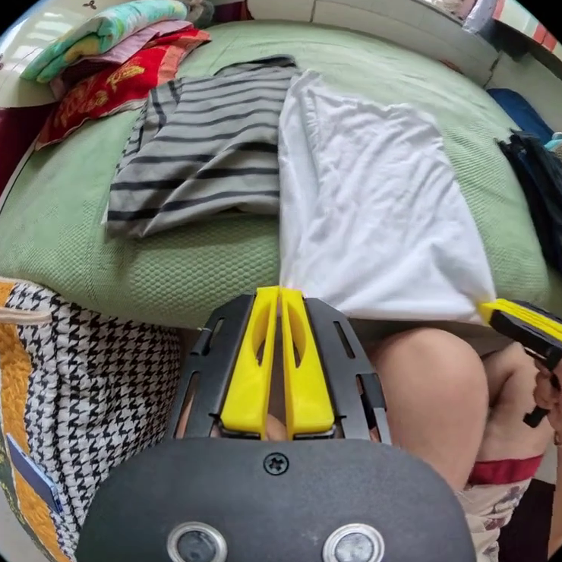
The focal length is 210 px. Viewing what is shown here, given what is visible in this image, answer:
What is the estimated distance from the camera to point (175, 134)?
226mm

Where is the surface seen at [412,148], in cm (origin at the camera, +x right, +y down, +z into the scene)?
(21.8, -22.8, 28.4)

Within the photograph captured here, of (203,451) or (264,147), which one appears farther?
(264,147)

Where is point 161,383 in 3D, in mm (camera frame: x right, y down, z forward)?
(-284, 236, 419)

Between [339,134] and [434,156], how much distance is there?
0.595 feet

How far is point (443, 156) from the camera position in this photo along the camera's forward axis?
11.73 inches

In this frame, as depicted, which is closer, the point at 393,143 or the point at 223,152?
the point at 223,152

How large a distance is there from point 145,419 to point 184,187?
17.82 inches

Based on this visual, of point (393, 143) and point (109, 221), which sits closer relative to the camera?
point (109, 221)

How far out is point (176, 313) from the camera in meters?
0.24

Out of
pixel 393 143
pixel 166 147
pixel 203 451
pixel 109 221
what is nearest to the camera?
pixel 203 451

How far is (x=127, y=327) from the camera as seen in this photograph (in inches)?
13.28

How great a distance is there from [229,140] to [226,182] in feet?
0.23

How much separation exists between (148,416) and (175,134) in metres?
0.52

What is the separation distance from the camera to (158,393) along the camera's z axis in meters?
0.40

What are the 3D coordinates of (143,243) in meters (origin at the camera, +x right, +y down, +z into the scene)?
(-0.166, -0.049, 0.229)

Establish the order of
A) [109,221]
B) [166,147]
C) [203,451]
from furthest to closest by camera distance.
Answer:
1. [166,147]
2. [109,221]
3. [203,451]

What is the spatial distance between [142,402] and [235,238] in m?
0.41

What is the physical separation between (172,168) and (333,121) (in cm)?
23.7

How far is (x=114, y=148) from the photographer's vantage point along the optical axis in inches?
10.84

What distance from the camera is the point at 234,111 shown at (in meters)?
0.25

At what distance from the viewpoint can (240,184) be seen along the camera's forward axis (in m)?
0.23

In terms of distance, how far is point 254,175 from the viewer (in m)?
0.23
